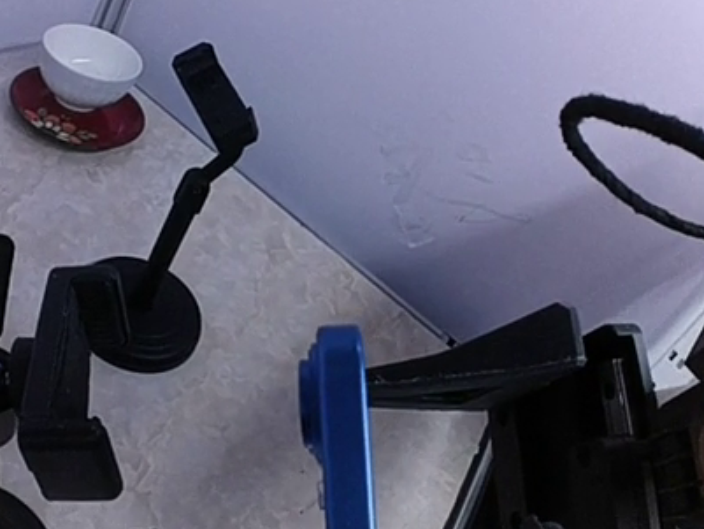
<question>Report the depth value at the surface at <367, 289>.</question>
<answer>27 inches.</answer>
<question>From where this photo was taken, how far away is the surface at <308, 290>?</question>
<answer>25 inches.</answer>
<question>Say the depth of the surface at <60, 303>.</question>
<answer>7 inches.</answer>
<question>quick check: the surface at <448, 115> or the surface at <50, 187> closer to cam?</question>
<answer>The surface at <50, 187>.</answer>
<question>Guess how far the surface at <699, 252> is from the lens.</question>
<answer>24 inches.</answer>
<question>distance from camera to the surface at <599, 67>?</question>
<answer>24 inches.</answer>
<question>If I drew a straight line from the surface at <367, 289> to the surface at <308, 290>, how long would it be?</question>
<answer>3 inches.</answer>
